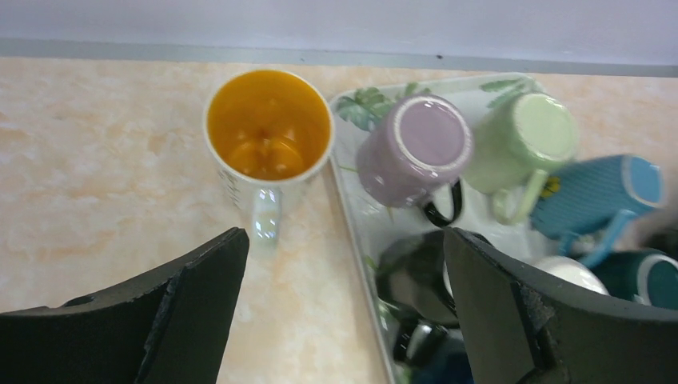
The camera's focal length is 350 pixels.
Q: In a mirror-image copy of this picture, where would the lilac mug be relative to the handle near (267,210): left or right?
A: left
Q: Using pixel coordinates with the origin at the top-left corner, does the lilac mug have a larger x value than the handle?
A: yes
